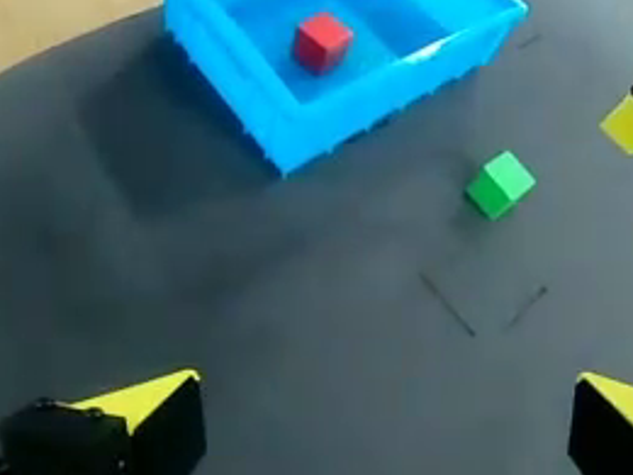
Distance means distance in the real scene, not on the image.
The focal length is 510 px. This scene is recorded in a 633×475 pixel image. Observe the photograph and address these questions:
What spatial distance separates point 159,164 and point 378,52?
0.19 m

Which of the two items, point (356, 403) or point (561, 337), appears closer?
point (356, 403)

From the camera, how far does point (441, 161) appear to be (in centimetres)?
34.9

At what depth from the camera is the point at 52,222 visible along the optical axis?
28.2 cm

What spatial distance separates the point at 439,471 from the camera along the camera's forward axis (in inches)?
10.24

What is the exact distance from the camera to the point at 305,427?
26.1cm

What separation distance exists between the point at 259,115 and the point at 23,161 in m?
0.16

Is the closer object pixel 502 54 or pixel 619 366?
pixel 619 366

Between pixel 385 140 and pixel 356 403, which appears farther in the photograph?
pixel 385 140

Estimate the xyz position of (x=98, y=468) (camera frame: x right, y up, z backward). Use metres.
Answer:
(-0.034, -0.035, -0.067)

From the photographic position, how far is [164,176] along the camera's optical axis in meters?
0.31

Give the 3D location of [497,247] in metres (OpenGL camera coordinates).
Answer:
(0.121, -0.008, -0.328)

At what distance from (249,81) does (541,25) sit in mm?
335

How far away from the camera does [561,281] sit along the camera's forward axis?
1.067ft

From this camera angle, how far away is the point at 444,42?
0.30m

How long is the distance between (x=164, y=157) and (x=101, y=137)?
0.05m

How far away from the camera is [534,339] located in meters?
0.30

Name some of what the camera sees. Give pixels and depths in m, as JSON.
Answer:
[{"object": "green cube", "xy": [502, 186], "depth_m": 0.314}, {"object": "red cube", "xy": [320, 37], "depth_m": 0.332}, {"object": "blue plastic box", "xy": [222, 59], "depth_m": 0.300}]
